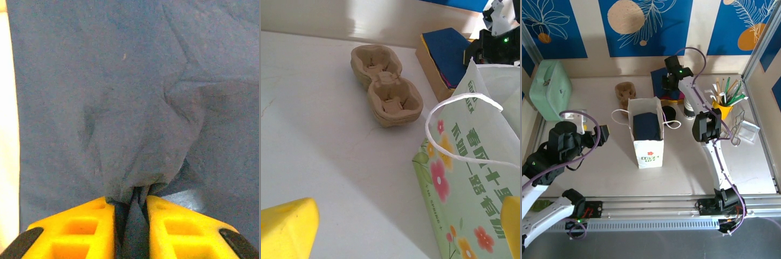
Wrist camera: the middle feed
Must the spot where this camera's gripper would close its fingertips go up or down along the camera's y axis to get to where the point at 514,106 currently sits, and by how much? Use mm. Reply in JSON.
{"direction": "up", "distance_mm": 70}

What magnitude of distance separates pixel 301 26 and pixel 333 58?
135mm

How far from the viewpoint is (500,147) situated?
18.8 cm

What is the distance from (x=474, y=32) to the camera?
670 mm

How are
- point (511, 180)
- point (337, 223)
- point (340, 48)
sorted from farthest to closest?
point (340, 48), point (337, 223), point (511, 180)

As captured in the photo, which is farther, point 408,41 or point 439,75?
point 408,41

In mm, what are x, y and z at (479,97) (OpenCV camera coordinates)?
(74, -27, 171)

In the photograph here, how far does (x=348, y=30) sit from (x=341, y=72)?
16.3 cm

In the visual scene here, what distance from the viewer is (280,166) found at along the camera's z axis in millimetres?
377

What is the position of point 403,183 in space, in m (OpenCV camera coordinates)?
(0.026, 0.103, 0.406)

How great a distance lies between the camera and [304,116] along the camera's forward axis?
0.44 m

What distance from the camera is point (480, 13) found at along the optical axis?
617mm

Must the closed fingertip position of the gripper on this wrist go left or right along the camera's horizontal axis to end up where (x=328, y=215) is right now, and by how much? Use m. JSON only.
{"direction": "left", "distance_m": 0.109}

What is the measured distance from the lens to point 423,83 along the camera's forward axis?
57.4cm

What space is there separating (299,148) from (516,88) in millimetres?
378

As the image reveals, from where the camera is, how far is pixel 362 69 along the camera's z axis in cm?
45.9

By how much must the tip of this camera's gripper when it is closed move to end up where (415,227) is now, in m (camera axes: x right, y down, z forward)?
(0.034, 0.136, 0.272)

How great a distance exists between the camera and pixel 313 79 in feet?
1.64

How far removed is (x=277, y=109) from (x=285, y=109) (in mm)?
13

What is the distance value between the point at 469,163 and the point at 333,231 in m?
0.24

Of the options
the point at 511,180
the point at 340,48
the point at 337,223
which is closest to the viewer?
the point at 511,180

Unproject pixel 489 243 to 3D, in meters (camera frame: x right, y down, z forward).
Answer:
(0.108, 0.125, 0.223)

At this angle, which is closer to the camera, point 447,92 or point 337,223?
point 337,223

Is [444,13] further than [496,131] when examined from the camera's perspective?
Yes

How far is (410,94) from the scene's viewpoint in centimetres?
45.3

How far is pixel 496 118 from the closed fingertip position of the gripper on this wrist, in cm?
13.9

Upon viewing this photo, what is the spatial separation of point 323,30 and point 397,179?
46.2 cm
